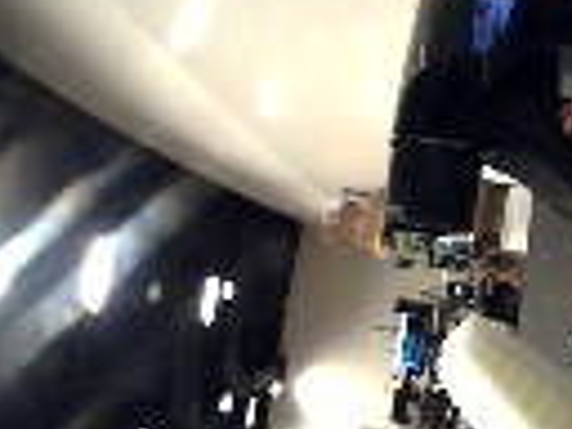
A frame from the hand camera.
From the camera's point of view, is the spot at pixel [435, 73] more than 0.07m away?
no
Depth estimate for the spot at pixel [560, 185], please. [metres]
0.046m
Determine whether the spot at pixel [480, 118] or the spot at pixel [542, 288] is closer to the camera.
the spot at pixel [480, 118]
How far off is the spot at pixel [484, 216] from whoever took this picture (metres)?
1.432m
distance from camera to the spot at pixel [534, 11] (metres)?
0.045m
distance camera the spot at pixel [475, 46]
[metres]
0.050m
